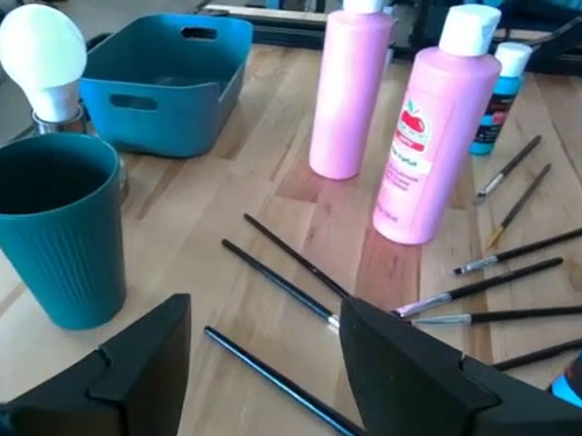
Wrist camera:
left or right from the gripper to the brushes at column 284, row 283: right
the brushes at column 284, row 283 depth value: 30.8 cm
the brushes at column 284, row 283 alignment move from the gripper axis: right by 2.8 cm, down by 7.4 cm
